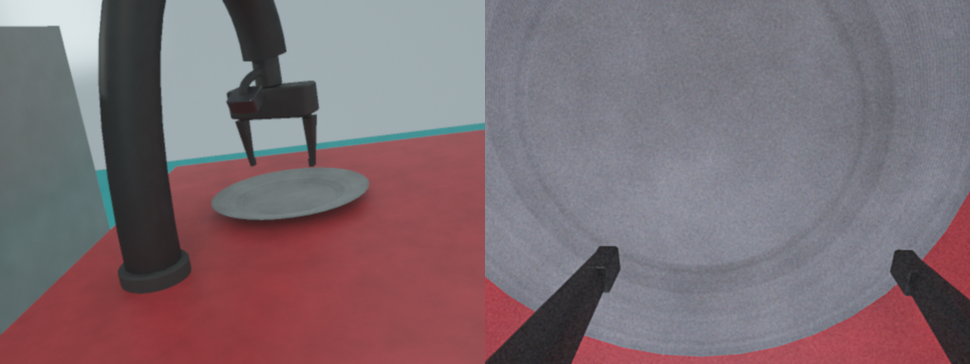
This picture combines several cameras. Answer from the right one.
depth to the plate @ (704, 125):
167 millimetres
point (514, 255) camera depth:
186 millimetres
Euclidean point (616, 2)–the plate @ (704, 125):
61 millimetres
